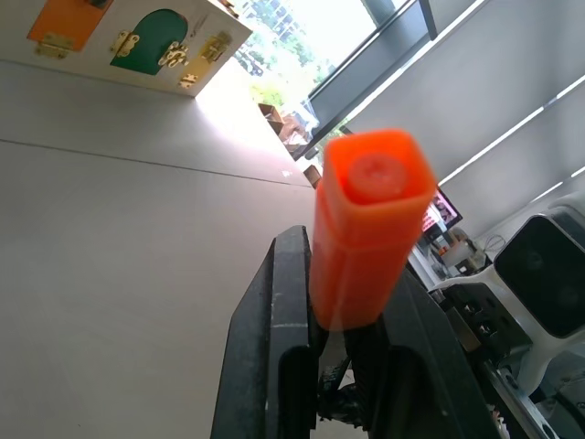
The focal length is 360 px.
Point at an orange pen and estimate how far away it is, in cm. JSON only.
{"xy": [377, 187], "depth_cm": 5.4}
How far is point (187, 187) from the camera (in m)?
0.343
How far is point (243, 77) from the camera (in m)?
0.762
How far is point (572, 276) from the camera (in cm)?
14.3
